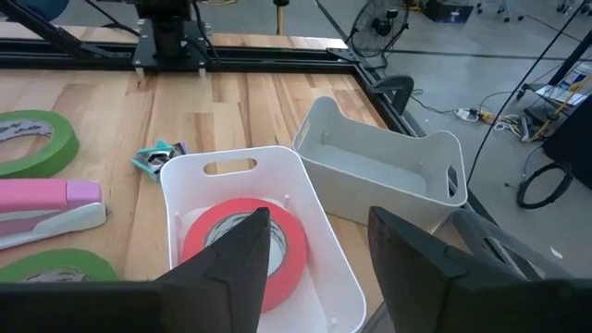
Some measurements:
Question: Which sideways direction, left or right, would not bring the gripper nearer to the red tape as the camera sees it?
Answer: right

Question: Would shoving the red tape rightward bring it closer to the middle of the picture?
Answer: yes

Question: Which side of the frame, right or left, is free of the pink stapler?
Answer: right

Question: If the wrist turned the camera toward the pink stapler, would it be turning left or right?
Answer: left

